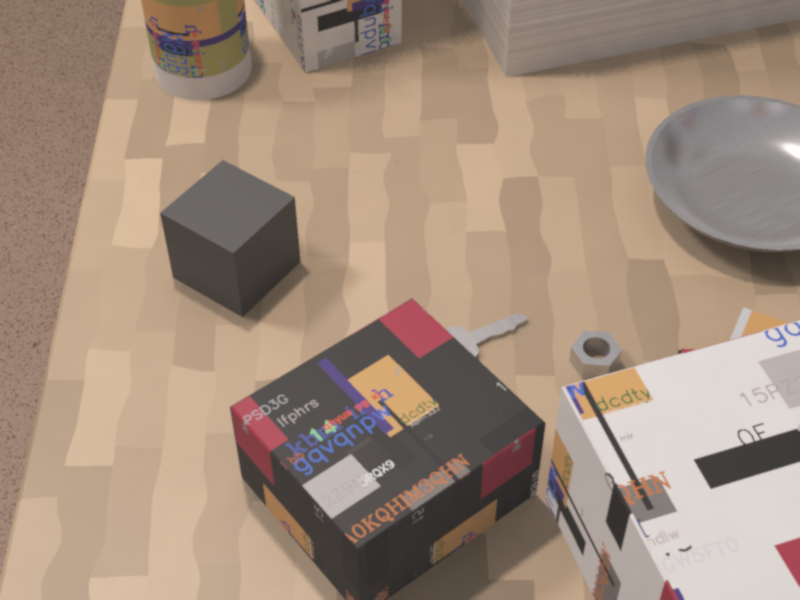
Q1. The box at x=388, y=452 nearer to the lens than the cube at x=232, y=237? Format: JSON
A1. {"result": true}

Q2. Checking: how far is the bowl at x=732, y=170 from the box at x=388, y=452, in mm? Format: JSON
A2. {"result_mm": 270}

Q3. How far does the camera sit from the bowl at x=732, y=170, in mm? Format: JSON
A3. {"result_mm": 659}

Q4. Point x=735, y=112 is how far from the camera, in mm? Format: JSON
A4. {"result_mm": 670}

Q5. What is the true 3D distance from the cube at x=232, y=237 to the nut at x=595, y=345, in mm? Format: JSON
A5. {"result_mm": 168}

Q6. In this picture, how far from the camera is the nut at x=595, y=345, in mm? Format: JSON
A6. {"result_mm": 583}

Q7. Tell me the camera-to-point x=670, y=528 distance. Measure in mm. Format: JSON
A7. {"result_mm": 380}

